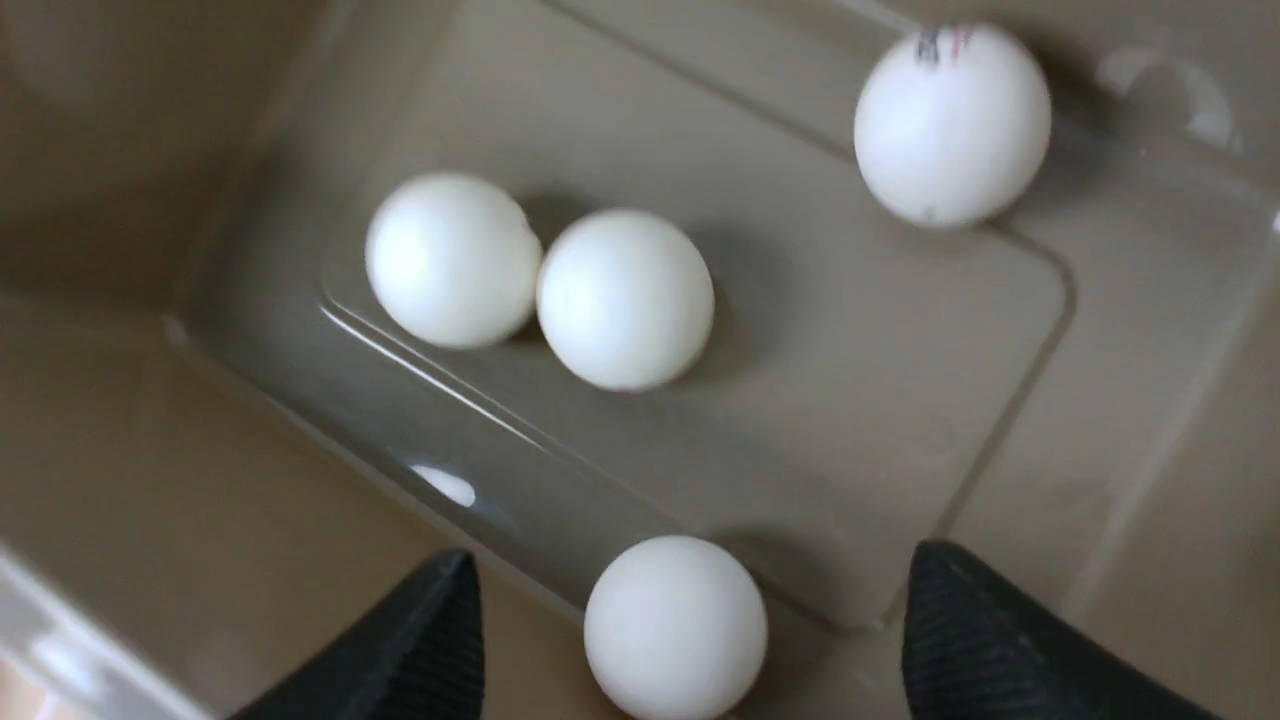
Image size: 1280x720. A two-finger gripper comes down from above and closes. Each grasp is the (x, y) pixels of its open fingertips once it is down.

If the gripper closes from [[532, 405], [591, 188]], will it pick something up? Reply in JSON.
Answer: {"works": true}

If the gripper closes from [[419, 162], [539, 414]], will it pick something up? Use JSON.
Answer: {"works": true}

